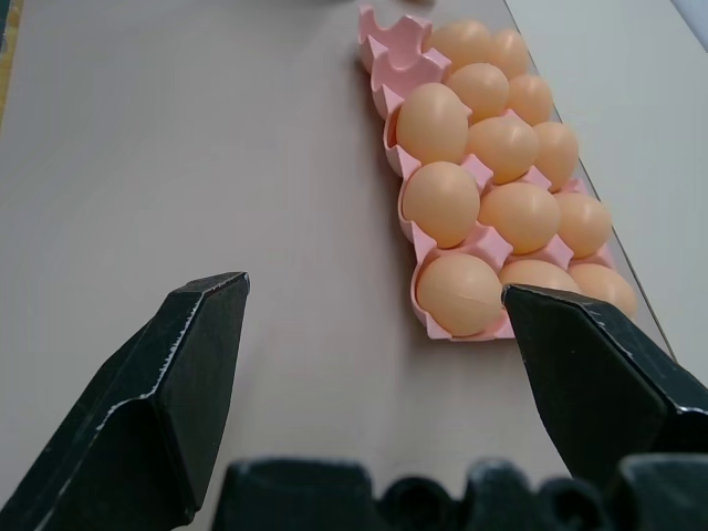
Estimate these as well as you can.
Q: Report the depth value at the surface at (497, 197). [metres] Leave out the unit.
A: 0.232
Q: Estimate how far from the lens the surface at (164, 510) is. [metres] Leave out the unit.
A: 0.063
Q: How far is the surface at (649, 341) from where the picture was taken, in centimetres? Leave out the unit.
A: 6.7
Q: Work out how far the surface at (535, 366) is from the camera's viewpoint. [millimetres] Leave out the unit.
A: 90
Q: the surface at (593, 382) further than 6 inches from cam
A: No.
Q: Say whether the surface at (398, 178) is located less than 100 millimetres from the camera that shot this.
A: No.
